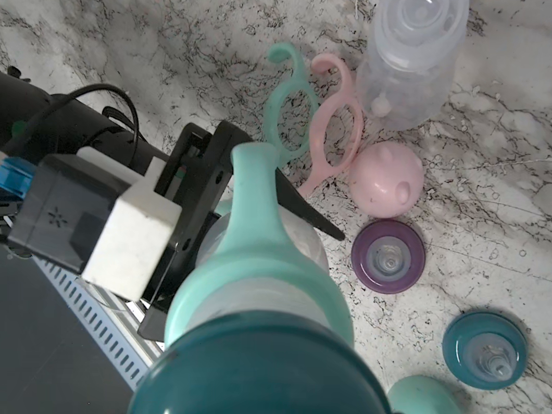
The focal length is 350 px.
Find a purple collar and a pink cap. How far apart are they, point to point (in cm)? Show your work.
Purple collar: pixel (387, 256), depth ≈ 32.7 cm
Pink cap: pixel (385, 179), depth ≈ 29.8 cm
Offset across the image ≈ 6.4 cm
Depth offset = 32.7 − 29.8 = 2.9 cm
Total distance = √(offset across the image² + depth offset²) = √(6.4² + 2.9²) = 7.0 cm
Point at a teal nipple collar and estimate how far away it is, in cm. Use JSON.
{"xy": [258, 411], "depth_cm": 6.7}
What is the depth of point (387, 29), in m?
0.21
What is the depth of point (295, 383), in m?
0.07
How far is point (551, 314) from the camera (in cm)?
31.3
